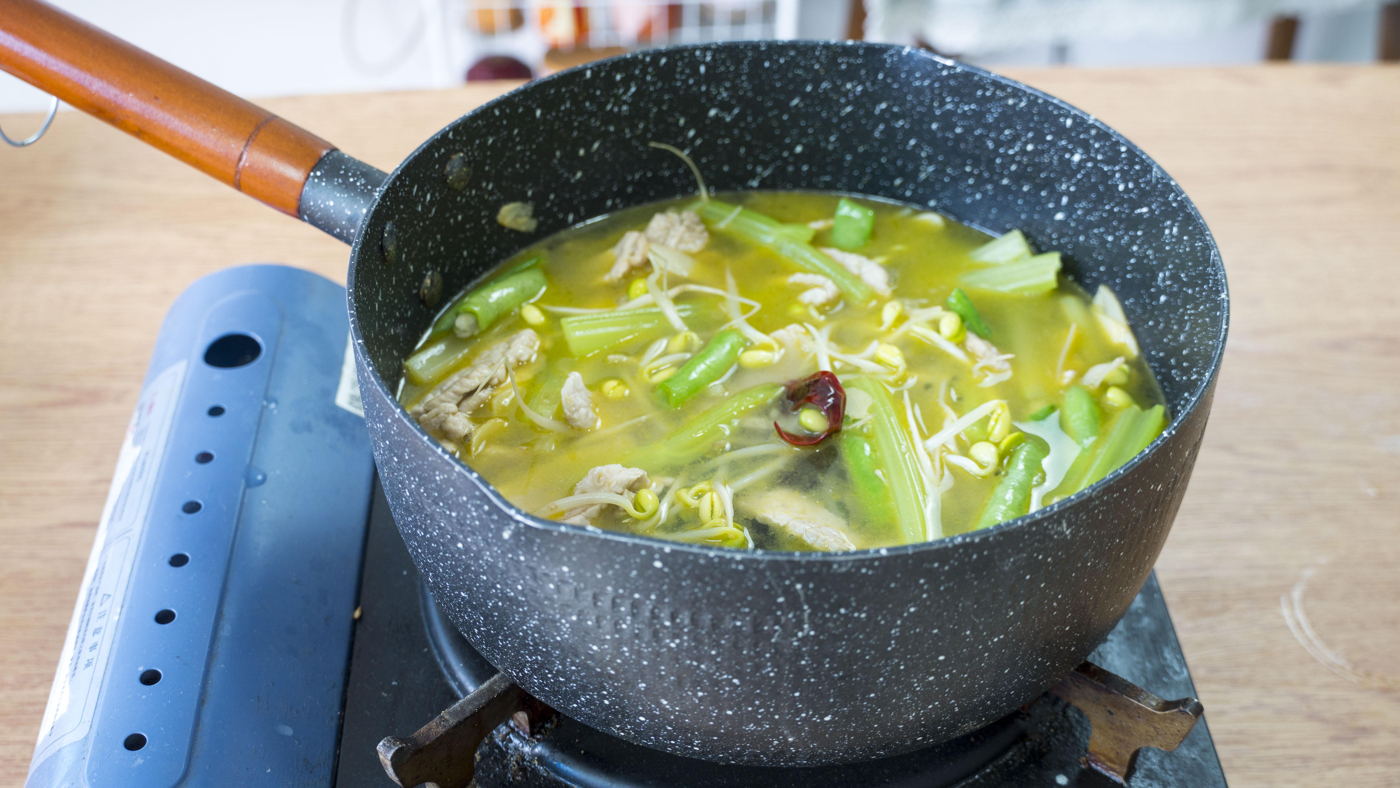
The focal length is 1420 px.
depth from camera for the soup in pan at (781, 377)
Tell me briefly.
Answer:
Depth: 394 mm.
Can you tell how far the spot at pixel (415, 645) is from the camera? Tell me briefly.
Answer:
354 mm, roughly.
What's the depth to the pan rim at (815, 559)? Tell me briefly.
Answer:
The pan rim at (815, 559) sits about 261 mm away.
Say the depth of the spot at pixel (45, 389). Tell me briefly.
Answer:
Estimated at 447 mm.
